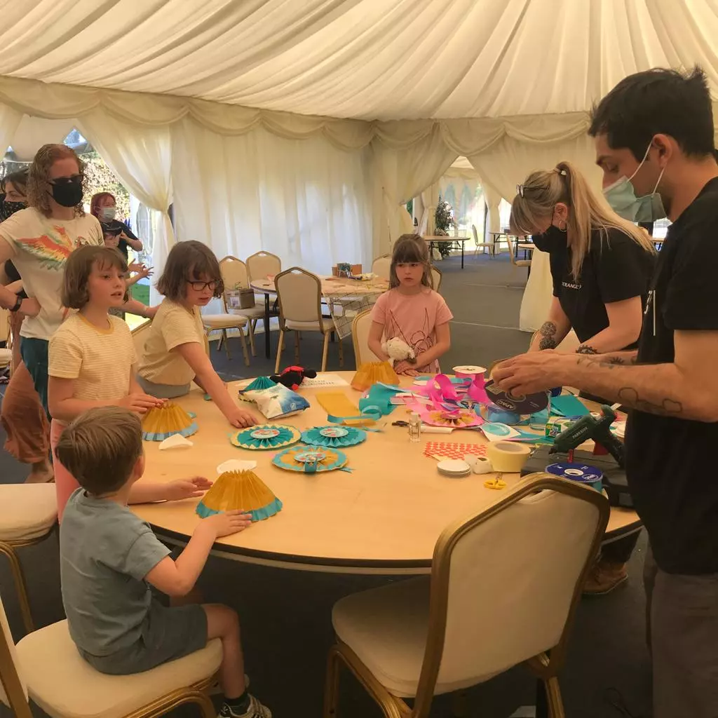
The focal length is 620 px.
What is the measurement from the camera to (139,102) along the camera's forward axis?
6078 millimetres

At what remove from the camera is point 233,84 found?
6035 millimetres

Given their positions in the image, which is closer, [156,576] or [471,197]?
[156,576]

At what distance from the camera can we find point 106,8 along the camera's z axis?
3.83m

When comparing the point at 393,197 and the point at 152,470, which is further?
the point at 393,197

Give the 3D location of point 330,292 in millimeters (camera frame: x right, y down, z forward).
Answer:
(-266, -627, 5770)

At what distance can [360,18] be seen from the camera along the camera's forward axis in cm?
464

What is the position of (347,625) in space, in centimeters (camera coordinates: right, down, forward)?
(-3, 68, 156)

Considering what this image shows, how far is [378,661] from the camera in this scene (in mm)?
1429

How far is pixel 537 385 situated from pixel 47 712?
1.31 meters

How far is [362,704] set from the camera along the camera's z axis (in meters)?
1.96

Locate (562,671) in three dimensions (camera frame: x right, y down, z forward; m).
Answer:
(0.70, 1.07, 2.11)

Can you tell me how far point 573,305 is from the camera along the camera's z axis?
2438 millimetres

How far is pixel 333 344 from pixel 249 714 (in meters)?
5.59

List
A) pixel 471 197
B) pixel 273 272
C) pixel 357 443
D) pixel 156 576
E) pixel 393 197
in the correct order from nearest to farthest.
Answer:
1. pixel 156 576
2. pixel 357 443
3. pixel 273 272
4. pixel 393 197
5. pixel 471 197

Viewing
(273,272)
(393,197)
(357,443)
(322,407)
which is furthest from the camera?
(393,197)

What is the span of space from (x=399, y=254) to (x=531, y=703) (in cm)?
206

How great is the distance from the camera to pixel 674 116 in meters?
1.16

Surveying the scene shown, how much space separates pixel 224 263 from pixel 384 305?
152 inches

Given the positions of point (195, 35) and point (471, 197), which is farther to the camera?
point (471, 197)

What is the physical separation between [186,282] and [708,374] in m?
1.78

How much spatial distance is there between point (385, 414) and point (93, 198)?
4.16 meters

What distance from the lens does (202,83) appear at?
5.79 m
